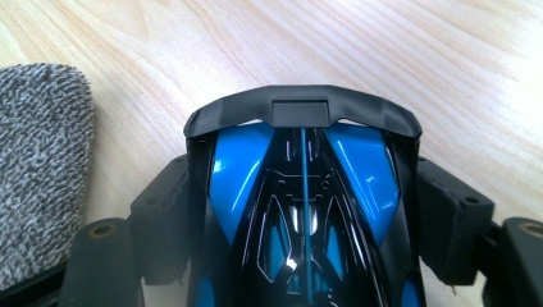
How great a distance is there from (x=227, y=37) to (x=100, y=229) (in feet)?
0.357

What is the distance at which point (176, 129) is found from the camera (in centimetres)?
11.9

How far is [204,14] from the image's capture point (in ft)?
0.473

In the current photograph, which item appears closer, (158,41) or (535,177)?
(535,177)

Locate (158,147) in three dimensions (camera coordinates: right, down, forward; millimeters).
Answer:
(-47, -2, 116)

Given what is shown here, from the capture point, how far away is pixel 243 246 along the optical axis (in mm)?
68

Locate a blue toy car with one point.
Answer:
(301,211)

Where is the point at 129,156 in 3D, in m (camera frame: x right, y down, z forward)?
(-0.058, 0.001, 0.115)

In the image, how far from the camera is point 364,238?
0.218 ft

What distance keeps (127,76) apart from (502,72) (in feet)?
0.573

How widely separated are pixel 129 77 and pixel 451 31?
0.520 ft

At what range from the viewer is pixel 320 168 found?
0.236 feet

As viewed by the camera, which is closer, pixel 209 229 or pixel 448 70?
pixel 209 229

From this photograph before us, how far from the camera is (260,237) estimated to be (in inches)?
2.69

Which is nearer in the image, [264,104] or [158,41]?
[264,104]

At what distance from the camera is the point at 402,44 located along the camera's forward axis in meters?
0.135

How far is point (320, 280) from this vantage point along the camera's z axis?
6.5 cm

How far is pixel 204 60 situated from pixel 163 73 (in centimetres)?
2.0
